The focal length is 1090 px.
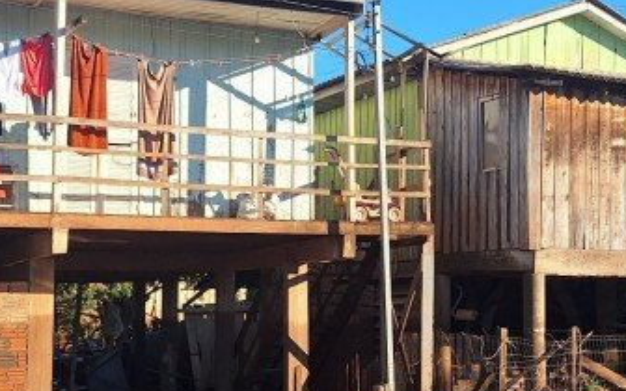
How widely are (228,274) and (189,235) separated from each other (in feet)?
10.2

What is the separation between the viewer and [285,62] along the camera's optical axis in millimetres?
15116

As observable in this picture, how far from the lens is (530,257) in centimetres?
1467

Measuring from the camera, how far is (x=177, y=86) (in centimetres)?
1456

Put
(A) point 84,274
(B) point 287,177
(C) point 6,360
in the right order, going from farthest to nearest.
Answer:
(A) point 84,274
(B) point 287,177
(C) point 6,360

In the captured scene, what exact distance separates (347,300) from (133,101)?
4255 millimetres

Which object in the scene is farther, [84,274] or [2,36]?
[84,274]

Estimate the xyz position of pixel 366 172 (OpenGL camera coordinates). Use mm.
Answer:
(842, 364, -17154)

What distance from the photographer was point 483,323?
18470 millimetres

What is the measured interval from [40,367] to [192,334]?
8428mm

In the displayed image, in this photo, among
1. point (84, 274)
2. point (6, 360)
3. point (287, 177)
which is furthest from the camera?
point (84, 274)

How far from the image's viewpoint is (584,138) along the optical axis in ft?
50.5

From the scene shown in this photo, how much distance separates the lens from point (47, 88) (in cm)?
1302

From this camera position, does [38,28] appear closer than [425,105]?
Yes

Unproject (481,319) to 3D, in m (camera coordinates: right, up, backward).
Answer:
(2.97, -2.18, -18.97)

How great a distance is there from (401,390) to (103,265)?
5.31 metres

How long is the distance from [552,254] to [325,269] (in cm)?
356

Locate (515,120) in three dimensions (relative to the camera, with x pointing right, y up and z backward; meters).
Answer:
(2.85, 1.06, -15.26)

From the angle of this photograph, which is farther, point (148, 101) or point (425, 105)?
point (425, 105)

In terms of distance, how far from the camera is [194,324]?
2107cm

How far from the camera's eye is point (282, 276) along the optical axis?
15.3m

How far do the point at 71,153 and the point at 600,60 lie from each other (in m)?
15.6

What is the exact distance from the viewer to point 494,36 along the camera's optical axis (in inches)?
926
